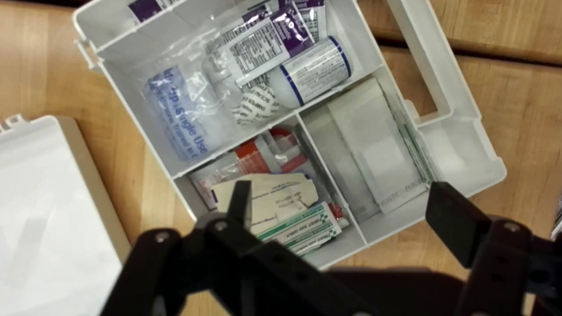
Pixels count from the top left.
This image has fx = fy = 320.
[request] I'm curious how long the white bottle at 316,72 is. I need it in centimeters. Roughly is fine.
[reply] 5 cm.
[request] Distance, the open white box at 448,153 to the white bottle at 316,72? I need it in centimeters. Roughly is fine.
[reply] 12 cm.
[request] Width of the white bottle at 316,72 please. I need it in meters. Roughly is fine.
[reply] 0.03 m.
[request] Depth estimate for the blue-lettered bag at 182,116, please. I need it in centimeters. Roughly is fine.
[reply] 23 cm.
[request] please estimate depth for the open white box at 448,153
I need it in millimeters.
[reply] 246 mm.
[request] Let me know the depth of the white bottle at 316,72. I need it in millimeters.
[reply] 212 mm.
